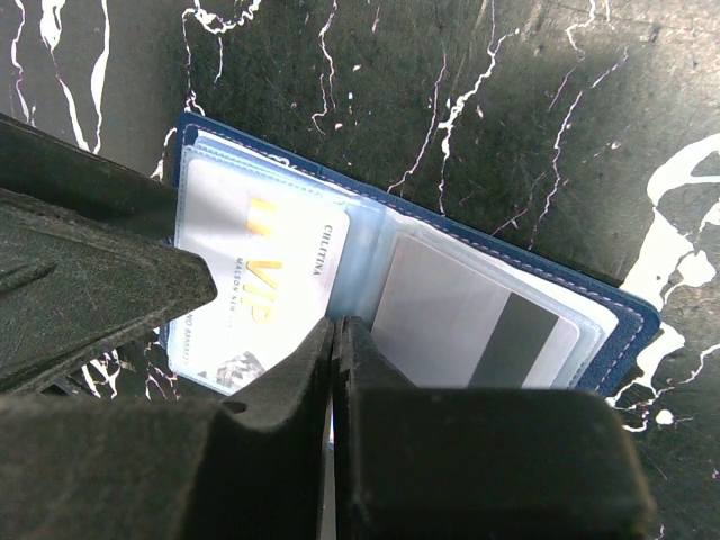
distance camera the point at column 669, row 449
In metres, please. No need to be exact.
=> 0.12 metres
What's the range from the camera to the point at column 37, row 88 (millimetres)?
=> 180 millimetres
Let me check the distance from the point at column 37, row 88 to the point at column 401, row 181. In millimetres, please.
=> 161 millimetres
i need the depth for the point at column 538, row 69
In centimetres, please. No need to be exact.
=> 11 centimetres
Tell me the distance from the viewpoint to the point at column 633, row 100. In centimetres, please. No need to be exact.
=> 10 centimetres
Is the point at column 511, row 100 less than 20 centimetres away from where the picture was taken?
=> yep
